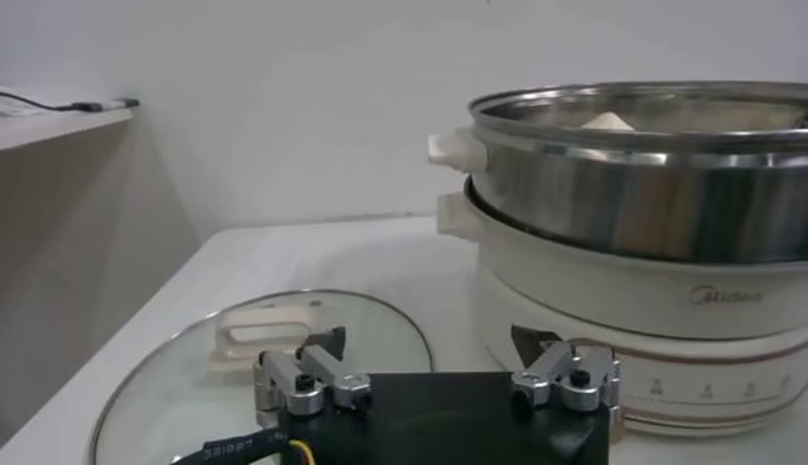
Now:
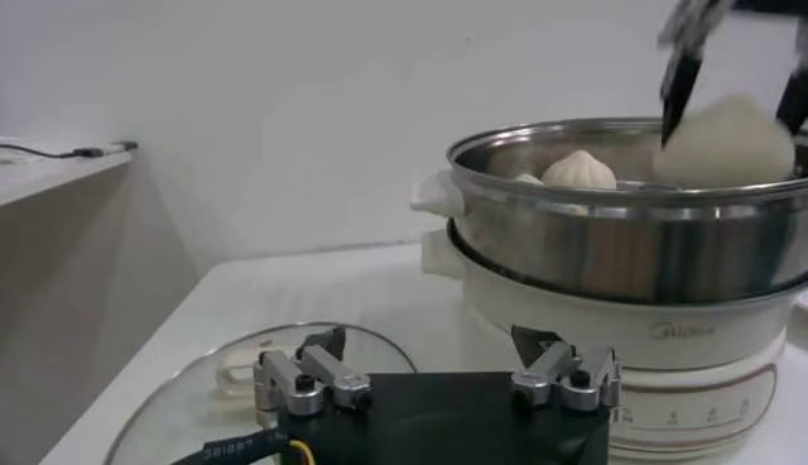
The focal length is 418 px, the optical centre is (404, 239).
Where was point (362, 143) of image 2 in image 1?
[373, 108]
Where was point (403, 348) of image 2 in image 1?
[412, 317]
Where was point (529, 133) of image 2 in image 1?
[556, 95]
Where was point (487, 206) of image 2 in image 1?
[512, 157]
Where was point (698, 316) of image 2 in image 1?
[746, 279]
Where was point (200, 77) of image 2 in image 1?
[205, 32]
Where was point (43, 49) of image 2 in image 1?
out of view
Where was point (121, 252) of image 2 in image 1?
[122, 215]
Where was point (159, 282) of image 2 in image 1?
[161, 247]
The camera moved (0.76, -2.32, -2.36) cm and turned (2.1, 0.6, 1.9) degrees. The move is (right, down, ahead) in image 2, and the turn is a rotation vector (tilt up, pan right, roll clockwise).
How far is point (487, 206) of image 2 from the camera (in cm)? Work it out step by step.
Match in image 1: (512, 157)
Lens distortion: small
Without the rotation = (512, 157) rotated by (-2.1, -0.6, -1.9) degrees = (504, 170)
Disparity in y = 170 − 206 = -36 px
Pixels from centre = 170 − 239 = -69 px
Depth = (focal length × move down − pixels from centre × move ahead) ÷ disparity = (418 × (-2.32) − (-69) × (-2.36)) ÷ (-36) = (-969.76 − 162.84) ÷ (-36) = -1132.6 ÷ (-36) = 31.5 cm
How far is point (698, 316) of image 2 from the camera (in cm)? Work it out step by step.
Match in image 1: (746, 279)
Lens distortion: small
Without the rotation = (746, 279) rotated by (-2.1, -0.6, -1.9) degrees = (741, 283)
Disparity in x = 741 − 698 = 43 px
Pixels from centre = 741 − 404 = 337 px
Depth = (focal length × move right − pixels from centre × move ahead) ÷ disparity = (418 × 0.76 − 337 × (-2.36)) ÷ 43 = (317.68 − (-795.32)) ÷ 43 = 1113 ÷ 43 = 25.9 cm
